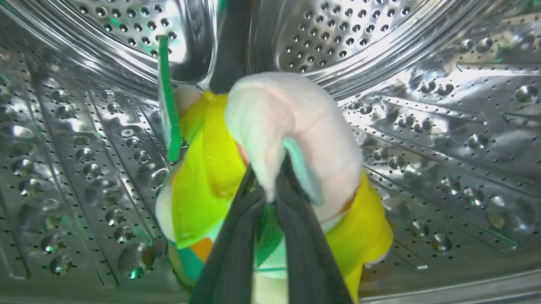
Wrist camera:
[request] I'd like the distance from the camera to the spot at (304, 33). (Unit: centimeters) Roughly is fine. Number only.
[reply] 28
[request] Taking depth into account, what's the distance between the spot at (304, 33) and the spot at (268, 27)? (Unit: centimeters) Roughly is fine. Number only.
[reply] 4
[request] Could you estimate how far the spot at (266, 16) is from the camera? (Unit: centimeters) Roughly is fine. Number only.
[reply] 26
